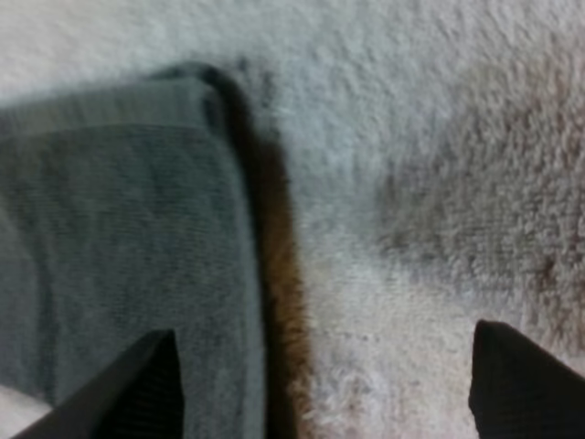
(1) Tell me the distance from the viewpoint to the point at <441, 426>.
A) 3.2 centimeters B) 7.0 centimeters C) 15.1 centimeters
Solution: C
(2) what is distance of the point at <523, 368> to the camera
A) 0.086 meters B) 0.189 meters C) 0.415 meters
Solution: A
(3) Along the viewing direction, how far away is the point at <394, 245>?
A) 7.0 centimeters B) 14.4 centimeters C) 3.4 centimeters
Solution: B
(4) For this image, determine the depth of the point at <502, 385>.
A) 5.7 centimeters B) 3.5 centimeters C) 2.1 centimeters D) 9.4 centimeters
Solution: D
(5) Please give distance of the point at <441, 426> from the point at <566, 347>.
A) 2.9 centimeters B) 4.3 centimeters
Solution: B
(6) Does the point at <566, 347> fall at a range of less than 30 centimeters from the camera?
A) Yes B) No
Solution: A
